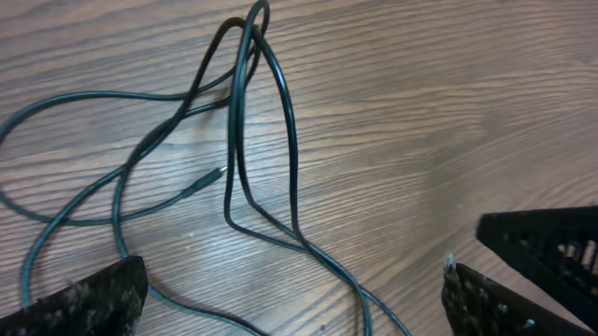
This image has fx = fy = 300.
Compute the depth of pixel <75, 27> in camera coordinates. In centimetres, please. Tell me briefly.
The z-distance from the camera to pixel <75, 27> is 23.4 centimetres.
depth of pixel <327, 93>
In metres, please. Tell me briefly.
Pixel <327, 93> appears at a camera distance of 0.304 metres.
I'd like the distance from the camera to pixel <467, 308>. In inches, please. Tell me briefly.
Pixel <467, 308> lies at roughly 3.3 inches from the camera.
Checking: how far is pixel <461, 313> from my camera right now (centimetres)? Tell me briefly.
The distance from the camera to pixel <461, 313> is 8.6 centimetres.
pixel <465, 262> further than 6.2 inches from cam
yes
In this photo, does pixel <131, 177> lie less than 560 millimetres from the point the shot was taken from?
yes
